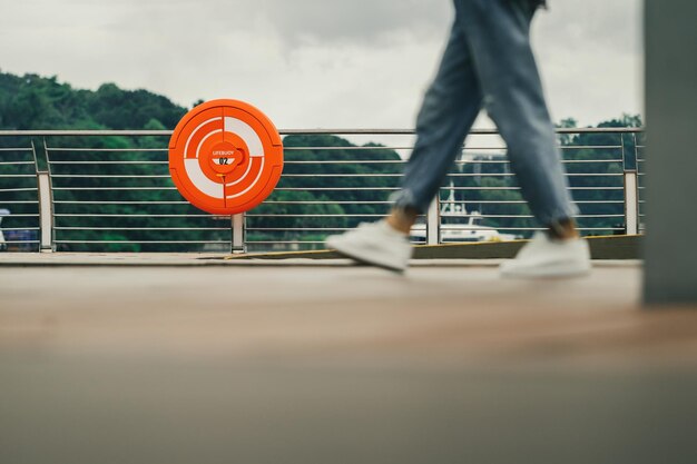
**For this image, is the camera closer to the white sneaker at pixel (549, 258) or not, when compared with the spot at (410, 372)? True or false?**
false

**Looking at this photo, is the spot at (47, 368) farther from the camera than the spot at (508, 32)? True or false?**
false

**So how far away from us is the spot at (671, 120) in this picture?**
approximately 3.9 m

